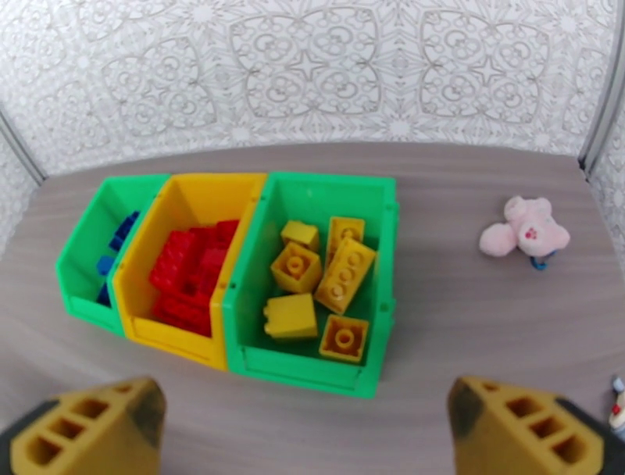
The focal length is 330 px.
[request] Between the spot at pixel 486,350 and the bins at 312,373, how far is it?
A: 0.05 metres
B: 0.07 metres
C: 0.11 metres
D: 0.16 metres
[reply] D
[request] I want the one farther from the camera, the spot at pixel 539,321 or the spot at pixel 166,12.
A: the spot at pixel 166,12
B: the spot at pixel 539,321
[reply] A
[request] Quick one: depth of the bins at 312,373?
A: 0.11 metres
B: 0.05 metres
C: 0.23 metres
[reply] C
[request] does the camera sit more than 0.23 metres from the spot at pixel 444,197
A: No
B: Yes
[reply] B
[request] Give me the range from the camera to the spot at pixel 486,350.
A: 0.25 metres
B: 0.52 metres
[reply] A
[request] What's the spatial distance between the spot at pixel 166,12 and the spot at pixel 539,321?
A: 0.12 metres
B: 1.25 metres
C: 0.58 metres
D: 0.27 metres
[reply] C
[request] Based on this photo, what's the distance between the spot at pixel 129,83 and the spot at pixel 264,90?
A: 0.39 metres
B: 0.23 metres
[reply] B
[request] So how far away from us is the spot at pixel 129,83 in this picture?
A: 0.91 metres
B: 1.99 metres
C: 0.41 metres
D: 4.35 metres
[reply] C
